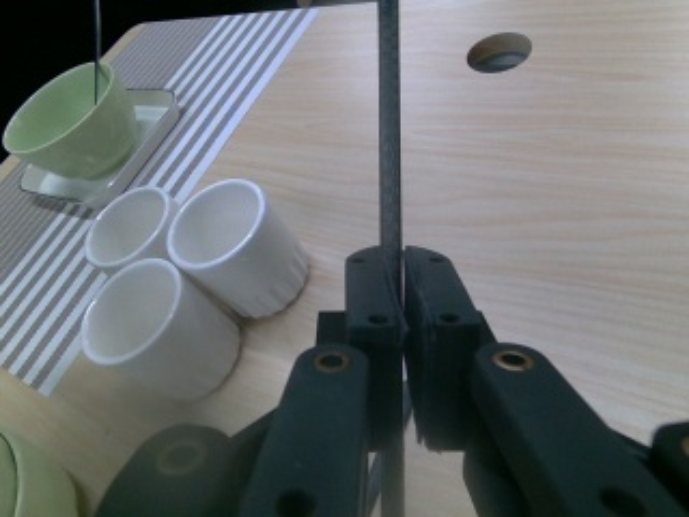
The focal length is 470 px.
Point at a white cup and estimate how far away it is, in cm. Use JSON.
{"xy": [240, 250], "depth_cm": 24.8}
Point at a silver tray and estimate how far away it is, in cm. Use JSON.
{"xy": [91, 192], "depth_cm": 45.2}
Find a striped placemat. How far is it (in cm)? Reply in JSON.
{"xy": [9, 302], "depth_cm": 40.4}
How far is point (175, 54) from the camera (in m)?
0.56
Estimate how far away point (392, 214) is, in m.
0.10
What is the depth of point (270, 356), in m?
0.29
